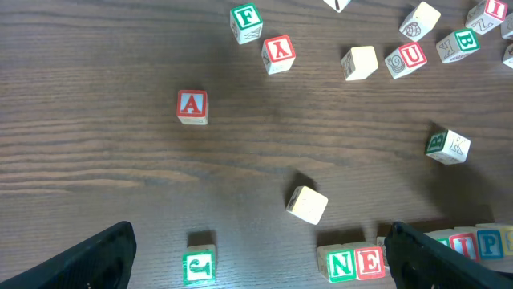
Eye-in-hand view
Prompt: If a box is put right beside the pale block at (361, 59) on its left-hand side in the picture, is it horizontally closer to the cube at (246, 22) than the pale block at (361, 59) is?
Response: yes

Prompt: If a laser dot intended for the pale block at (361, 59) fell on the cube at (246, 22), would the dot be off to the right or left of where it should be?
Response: left

